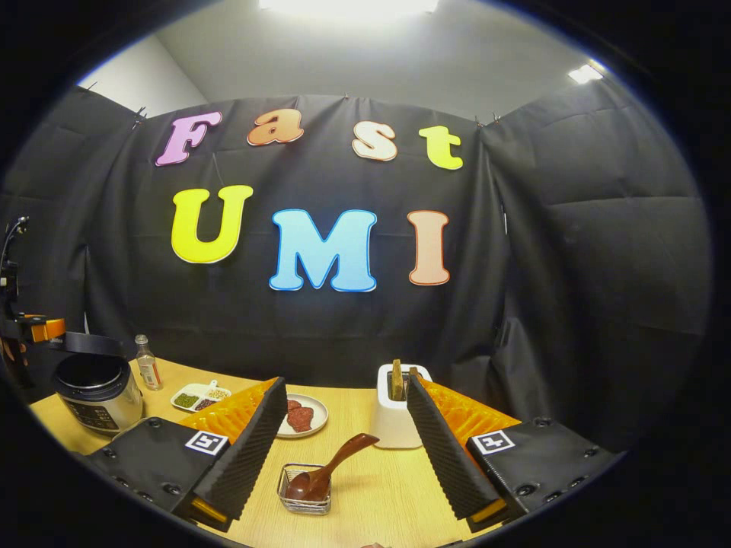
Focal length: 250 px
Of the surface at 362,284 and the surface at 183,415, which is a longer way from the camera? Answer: the surface at 362,284
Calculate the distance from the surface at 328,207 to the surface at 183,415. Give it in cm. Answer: 83.9 cm
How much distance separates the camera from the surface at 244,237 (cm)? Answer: 72.7 cm
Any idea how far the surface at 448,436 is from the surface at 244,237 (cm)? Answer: 81.3 cm
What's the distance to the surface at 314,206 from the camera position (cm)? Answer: 77.3 cm
